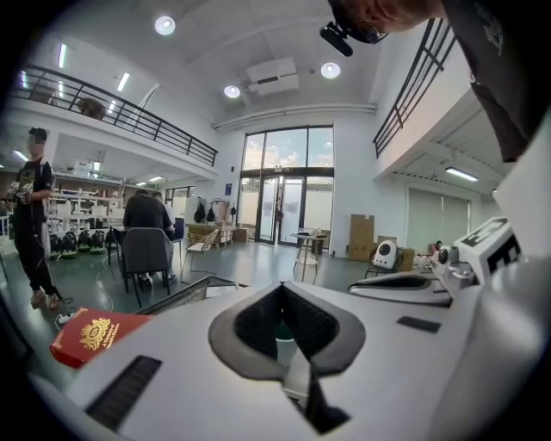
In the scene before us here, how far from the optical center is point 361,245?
124.66 inches

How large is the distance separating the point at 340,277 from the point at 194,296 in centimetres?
240.6

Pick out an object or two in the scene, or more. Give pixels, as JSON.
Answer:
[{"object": "cup", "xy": [285, 350]}]

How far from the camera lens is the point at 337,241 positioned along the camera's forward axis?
3.51 m

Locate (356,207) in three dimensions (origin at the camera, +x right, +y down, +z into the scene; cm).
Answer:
(229.1, -35.3, 336.6)

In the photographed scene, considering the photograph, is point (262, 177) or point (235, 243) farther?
point (262, 177)

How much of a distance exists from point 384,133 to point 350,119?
1417 mm

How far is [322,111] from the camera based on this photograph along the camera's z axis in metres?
3.35

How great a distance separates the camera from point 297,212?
4168 millimetres

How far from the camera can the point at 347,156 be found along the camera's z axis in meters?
3.44

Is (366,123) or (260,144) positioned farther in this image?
(260,144)

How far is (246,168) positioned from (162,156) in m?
2.85

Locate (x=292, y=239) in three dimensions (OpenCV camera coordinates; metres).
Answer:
(0.509, 0.640, 4.186)

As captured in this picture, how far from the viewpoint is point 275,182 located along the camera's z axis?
172.95 inches

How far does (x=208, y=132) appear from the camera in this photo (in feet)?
13.71

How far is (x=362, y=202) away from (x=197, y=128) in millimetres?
5991

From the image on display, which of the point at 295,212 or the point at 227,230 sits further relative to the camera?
the point at 295,212

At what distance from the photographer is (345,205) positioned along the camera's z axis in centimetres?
346.5
